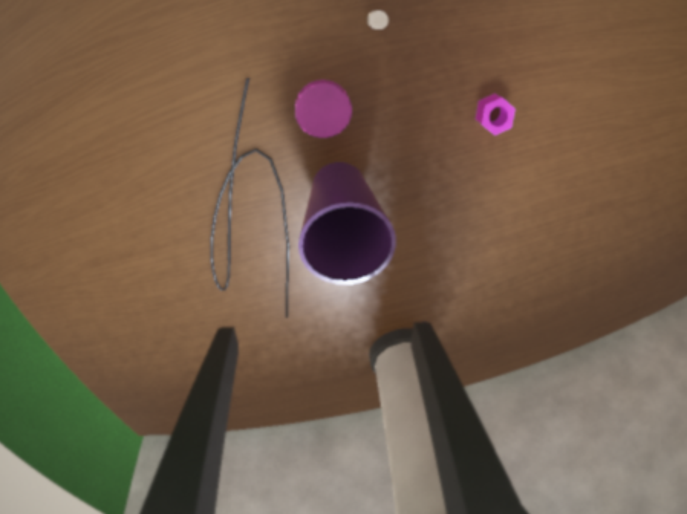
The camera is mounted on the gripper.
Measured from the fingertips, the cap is 27 cm away.
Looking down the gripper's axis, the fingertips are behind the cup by 23 cm.
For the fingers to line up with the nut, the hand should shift 18 cm right.
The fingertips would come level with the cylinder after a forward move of 24 cm.
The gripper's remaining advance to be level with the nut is 26 cm.
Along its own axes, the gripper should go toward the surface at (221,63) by 9 cm left and 5 cm up.
